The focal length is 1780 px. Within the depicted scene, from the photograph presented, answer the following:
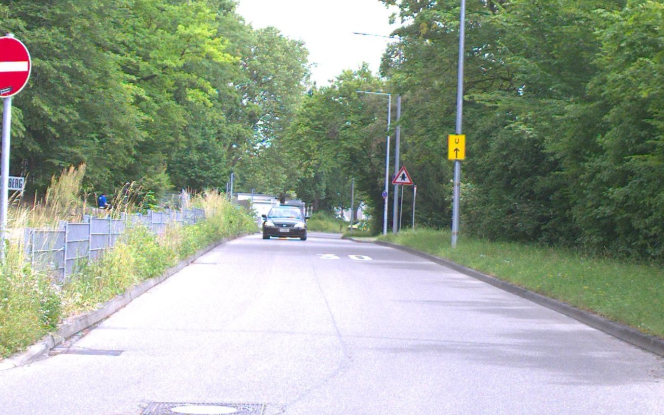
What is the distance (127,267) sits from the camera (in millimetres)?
22570

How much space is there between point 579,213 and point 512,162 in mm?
3249

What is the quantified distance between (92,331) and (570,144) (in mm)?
20226

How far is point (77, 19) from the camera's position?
7168 centimetres

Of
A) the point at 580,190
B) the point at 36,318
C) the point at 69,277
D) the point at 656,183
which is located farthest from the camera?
the point at 580,190

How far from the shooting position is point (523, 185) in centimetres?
4482

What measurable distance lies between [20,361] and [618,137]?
21751 millimetres

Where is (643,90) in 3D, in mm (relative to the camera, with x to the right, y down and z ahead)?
(5501, -2052, 31410)

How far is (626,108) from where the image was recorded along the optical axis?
34049 mm

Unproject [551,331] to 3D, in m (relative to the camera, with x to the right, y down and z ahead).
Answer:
(2.47, 1.38, 20.10)

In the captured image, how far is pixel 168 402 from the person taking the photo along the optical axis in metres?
12.7

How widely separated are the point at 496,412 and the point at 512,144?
31225 millimetres

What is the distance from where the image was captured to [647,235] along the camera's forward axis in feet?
108

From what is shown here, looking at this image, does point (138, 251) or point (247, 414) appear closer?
point (247, 414)

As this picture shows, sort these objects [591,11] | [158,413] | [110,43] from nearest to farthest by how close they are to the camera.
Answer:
[158,413] < [591,11] < [110,43]

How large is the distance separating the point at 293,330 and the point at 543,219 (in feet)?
82.0

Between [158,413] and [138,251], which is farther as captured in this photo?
[138,251]

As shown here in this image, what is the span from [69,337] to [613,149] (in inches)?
788

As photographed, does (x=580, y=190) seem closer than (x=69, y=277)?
No

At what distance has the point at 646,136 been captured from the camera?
31.2m

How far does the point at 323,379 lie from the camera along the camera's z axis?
1441 cm

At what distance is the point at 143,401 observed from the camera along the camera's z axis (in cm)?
1269

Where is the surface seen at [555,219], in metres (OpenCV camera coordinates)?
(5.45, 0.30, 43.51)
